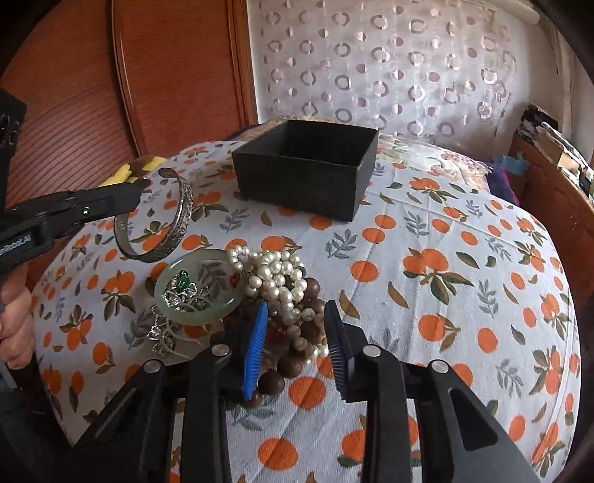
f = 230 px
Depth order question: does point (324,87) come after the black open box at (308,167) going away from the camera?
Yep.

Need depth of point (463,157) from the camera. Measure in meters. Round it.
0.96

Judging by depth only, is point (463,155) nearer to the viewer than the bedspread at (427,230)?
Nope.

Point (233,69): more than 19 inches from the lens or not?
Yep.

